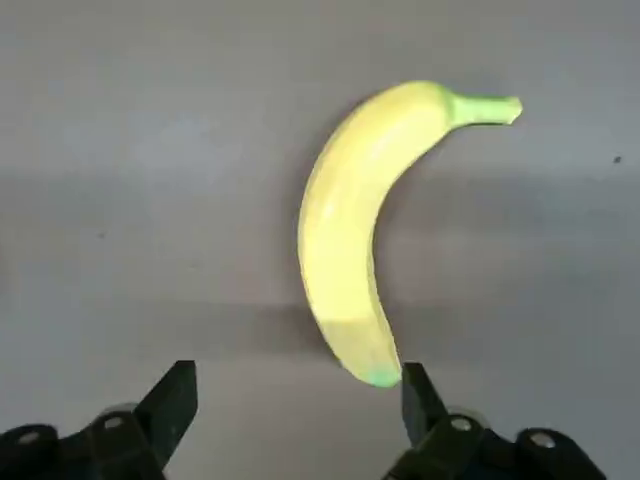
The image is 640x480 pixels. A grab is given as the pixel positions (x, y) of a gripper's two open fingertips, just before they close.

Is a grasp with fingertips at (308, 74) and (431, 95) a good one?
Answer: No

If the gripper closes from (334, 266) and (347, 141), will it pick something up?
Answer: No

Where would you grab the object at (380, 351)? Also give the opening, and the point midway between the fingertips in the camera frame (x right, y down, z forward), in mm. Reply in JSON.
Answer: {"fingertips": [[287, 182], [396, 228]], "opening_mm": 65, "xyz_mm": [11, -22, 214]}

